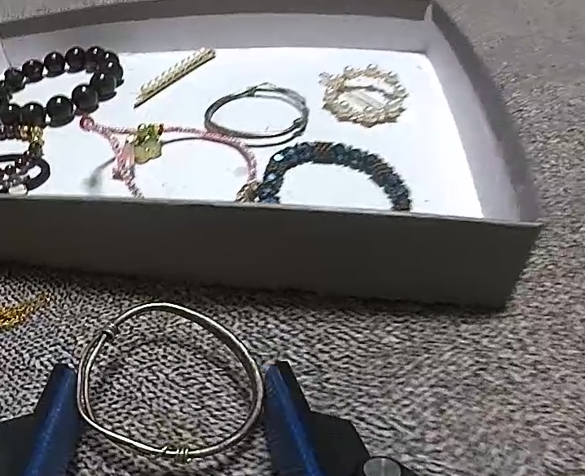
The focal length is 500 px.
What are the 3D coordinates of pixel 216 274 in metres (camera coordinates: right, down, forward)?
(-0.023, 0.011, 0.154)

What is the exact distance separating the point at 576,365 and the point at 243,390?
0.106 m

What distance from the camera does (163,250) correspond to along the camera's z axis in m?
0.148

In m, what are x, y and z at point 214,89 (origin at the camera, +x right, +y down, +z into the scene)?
(-0.039, -0.078, 0.255)

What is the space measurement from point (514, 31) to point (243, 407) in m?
0.342

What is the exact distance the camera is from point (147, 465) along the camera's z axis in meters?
0.115

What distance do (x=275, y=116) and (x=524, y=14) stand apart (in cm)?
28.6

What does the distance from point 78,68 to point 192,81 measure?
0.085 m

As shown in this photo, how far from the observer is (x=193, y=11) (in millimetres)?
279

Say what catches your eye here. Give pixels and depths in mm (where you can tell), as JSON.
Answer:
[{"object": "grey tray", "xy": [173, 251], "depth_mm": 148}, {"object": "silver bangle", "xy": [169, 381]}]

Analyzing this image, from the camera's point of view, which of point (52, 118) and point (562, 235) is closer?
point (562, 235)

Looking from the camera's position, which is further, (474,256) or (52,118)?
(52,118)

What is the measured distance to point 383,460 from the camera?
8.4 cm

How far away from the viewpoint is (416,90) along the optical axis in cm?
25.2

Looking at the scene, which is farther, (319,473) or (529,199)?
(529,199)

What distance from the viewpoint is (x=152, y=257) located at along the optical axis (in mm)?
151

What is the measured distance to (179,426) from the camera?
0.409 ft

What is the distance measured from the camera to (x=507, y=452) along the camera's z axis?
0.119m
